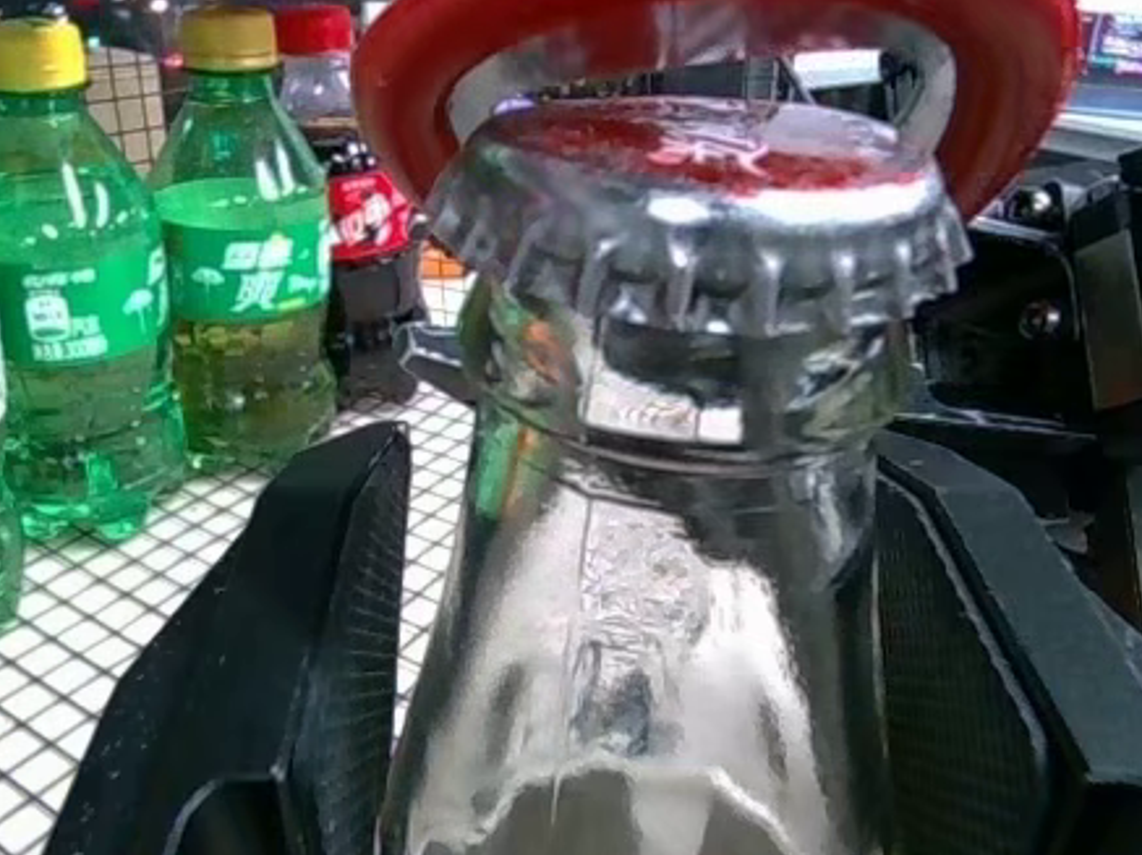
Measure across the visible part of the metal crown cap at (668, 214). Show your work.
Actual size ≈ 3.7 cm
Opposite edges: (432, 202), (962, 231)
Size in the image = √((962 - 432)² + (231 - 202)²) = 531 px
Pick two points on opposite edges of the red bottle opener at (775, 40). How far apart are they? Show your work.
Actual size ≈ 4.2 cm
Opposite edges: (373, 31), (1075, 48)
Size in the image = √((1075 - 373)² + (48 - 31)²) = 702 px
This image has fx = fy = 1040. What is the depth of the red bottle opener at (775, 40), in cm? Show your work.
Distance from the camera = focal length · actual size / size in the image = 1040 · 4.2 / 702 = 6.2 cm
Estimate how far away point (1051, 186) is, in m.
0.139
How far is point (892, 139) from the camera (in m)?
0.075
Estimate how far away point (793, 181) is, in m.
0.067
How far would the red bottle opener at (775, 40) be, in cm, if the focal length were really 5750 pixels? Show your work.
Distance from the camera = focal length · actual size / size in the image = 5750 · 4.2 / 702 = 34.4 cm
